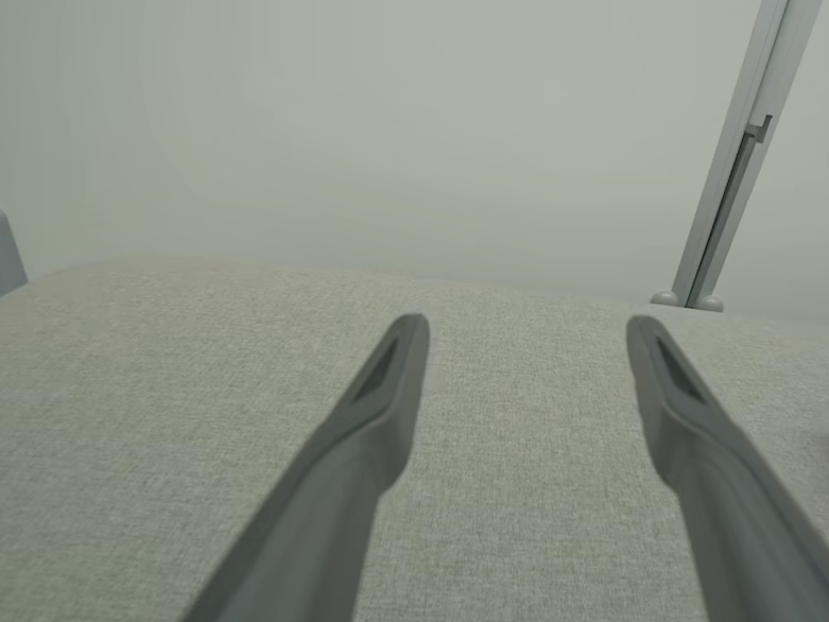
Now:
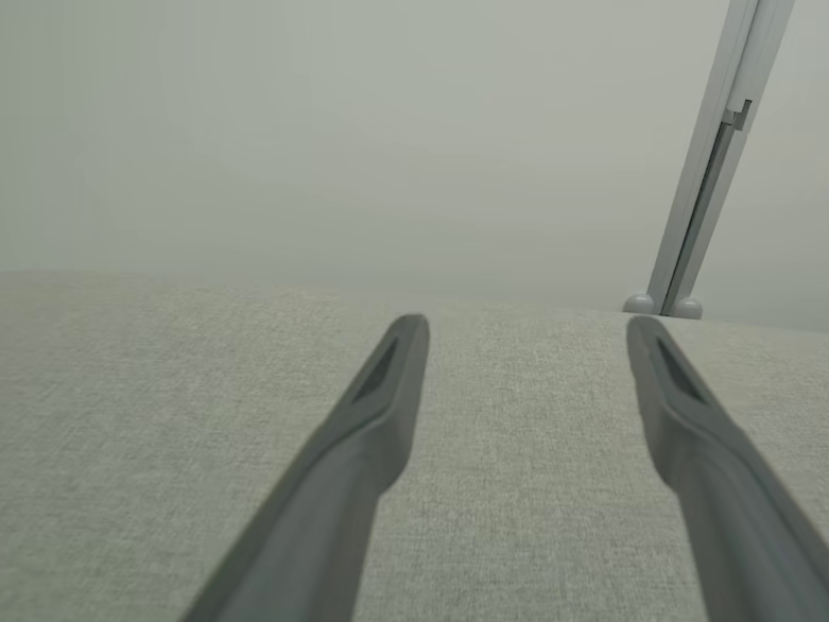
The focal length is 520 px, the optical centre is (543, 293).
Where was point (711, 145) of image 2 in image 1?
[734, 155]
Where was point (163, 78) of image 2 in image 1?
[250, 91]
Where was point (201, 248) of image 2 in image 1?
[274, 241]
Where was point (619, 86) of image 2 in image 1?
[651, 101]
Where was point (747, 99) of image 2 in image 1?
[768, 114]
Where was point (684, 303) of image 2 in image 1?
[706, 300]
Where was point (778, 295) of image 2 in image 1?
[795, 294]
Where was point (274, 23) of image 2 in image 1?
[348, 45]
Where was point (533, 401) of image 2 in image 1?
[578, 366]
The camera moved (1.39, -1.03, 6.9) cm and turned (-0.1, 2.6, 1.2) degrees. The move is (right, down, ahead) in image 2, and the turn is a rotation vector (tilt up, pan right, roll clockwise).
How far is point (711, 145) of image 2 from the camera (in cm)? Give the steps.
In image 1: (734, 155)
Lens distortion: small
Corrected for the turn = (734, 155) rotated by (0.1, -2.6, -1.2) degrees = (705, 152)
Disparity in y = 152 - 145 = 7 px, too small to triangulate
Depth ~ 62.6 cm
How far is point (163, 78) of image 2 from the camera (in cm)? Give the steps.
In image 1: (250, 91)
Lens distortion: too large to triangulate
Depth ~ 54.9 cm
